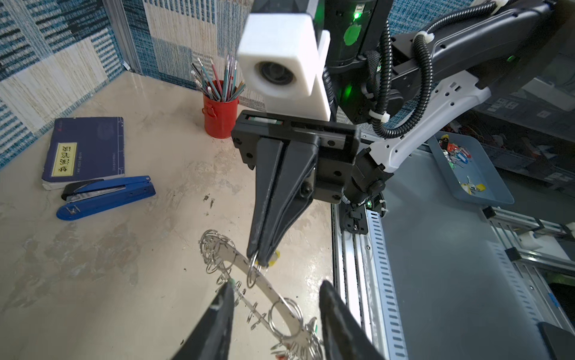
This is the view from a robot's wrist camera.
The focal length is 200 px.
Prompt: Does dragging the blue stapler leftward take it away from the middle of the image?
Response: yes

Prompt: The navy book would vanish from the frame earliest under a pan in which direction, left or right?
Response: right

